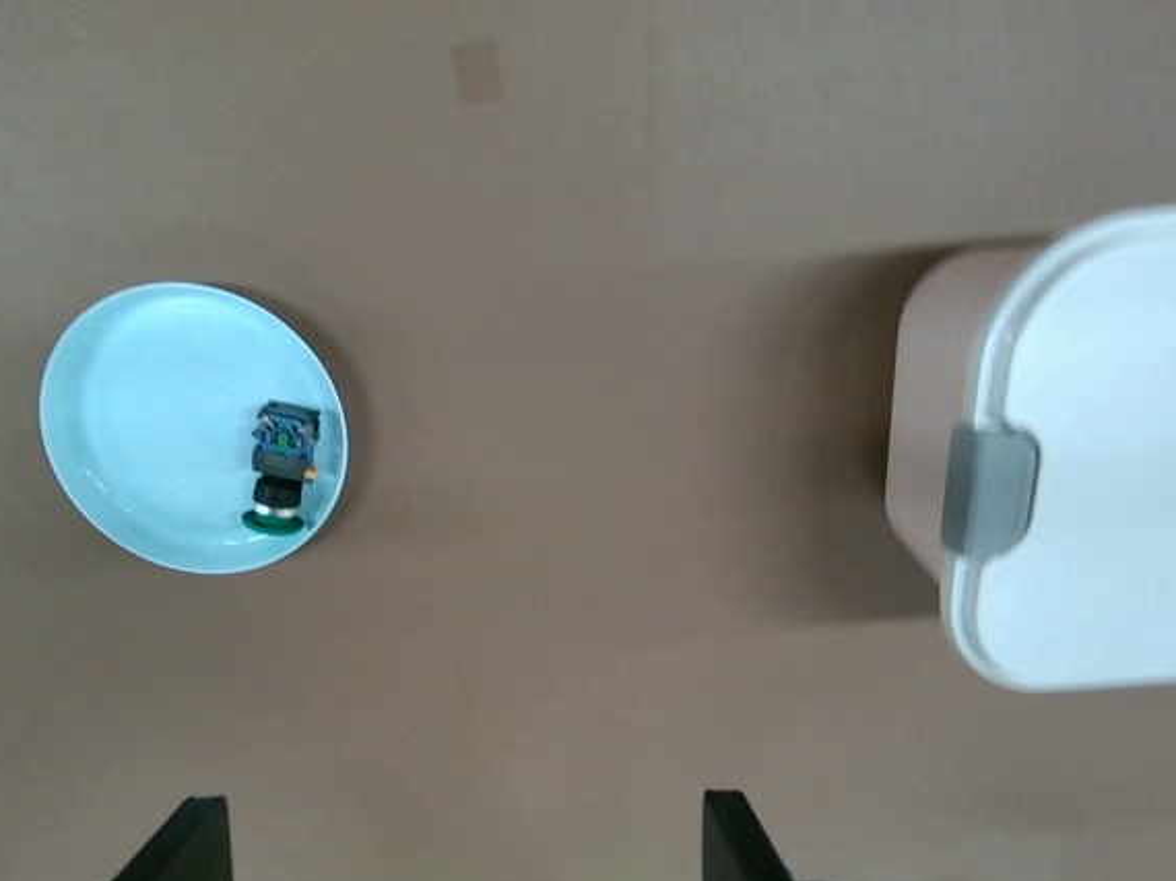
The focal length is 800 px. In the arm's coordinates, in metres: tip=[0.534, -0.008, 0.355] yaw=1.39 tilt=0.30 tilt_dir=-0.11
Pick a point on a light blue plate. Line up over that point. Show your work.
Light blue plate: at (159, 376)
Spot straight below the gripper: (490, 386)
Error right in the image ≈ -0.203 m
Error up in the image ≈ 0.012 m
Image right, in the arm's axes = (cos(yaw), sin(yaw)) = (cos(1.39), sin(1.39)) = (0.180, 0.984)
Image up, in the arm's axes = (-sin(yaw), cos(yaw)) = (-0.984, 0.180)
Move = error right × image right + error up × image up = -0.203 × (0.180, 0.984) + 0.012 × (-0.984, 0.180) = (-0.048, -0.198) m
Target = tip + move = (0.534, -0.008) + (-0.048, -0.198) = (0.486, -0.206) m
Distance to move = √((-0.048)² + (-0.198)²) = 0.204 m
Lined up already (within 0.02 m)? 0.204 ≥ 0.02, so no
